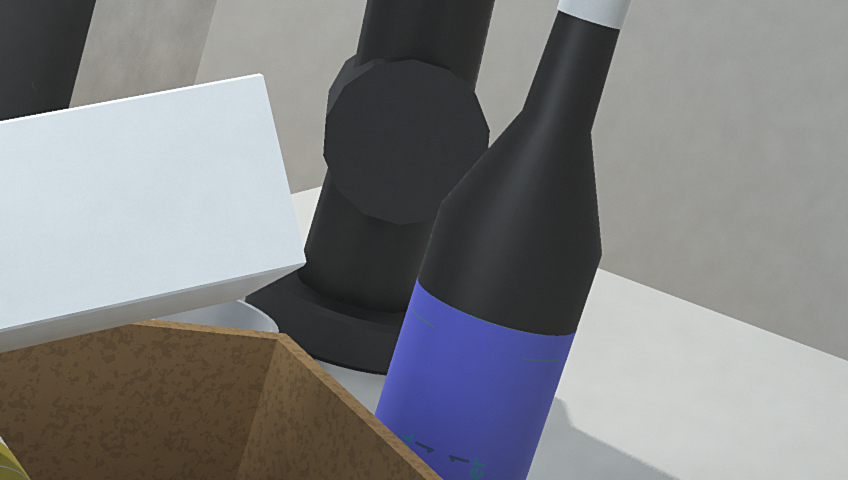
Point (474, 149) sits 104.5 centimetres from the camera.
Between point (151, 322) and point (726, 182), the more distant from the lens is point (726, 182).
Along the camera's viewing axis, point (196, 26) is 167.6 centimetres out.
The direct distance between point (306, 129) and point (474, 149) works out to 236.7 centimetres.
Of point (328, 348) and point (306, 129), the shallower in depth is point (328, 348).
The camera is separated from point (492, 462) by 72.0 centimetres.
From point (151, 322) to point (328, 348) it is 40.3 centimetres.
